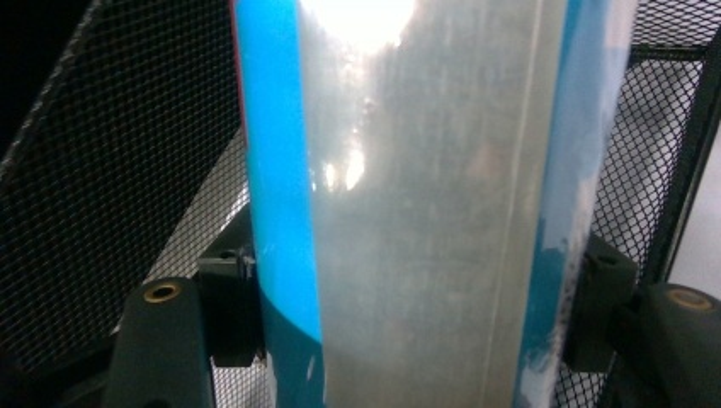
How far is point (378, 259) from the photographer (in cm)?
5.5

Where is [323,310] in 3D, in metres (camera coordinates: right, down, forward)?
(-0.006, 0.017, 0.060)

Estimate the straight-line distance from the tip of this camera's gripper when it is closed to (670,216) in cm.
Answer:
13.1

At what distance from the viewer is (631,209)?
0.543 ft

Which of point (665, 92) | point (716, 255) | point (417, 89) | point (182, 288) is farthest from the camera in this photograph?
point (665, 92)

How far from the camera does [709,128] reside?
15.9 centimetres

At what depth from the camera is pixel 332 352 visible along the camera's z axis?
2.44 inches

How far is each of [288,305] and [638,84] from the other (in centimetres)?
20.3

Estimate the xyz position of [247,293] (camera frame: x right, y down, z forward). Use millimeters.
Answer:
(-22, 18, 73)

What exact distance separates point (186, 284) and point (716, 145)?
21.0cm

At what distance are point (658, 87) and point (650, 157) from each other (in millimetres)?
36

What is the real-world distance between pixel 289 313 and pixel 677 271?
16.7 cm

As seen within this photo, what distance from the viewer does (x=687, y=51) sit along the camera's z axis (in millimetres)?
173

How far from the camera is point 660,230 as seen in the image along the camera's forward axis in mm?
157

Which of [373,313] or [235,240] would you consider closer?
[373,313]

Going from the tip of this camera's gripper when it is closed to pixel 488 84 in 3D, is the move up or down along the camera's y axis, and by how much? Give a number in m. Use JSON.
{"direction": "up", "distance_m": 0.021}

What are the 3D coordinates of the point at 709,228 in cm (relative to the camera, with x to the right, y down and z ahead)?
(14.3, 1.0, 15.0)

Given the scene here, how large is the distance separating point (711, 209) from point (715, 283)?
0.03 m

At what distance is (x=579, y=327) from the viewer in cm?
7.2

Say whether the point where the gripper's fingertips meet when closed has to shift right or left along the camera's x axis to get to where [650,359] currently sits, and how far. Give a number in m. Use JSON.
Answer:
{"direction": "right", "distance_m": 0.037}

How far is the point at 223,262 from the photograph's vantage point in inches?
2.76

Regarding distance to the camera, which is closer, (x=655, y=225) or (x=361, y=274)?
(x=361, y=274)

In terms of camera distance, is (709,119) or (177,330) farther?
(709,119)

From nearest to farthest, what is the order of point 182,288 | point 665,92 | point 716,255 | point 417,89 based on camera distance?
point 417,89, point 182,288, point 716,255, point 665,92

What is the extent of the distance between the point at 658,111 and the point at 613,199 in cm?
4.8

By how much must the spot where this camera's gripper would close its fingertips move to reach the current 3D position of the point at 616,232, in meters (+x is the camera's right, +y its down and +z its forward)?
(0.107, 0.006, 0.053)

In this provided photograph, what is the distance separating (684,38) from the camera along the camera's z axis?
6.75 inches
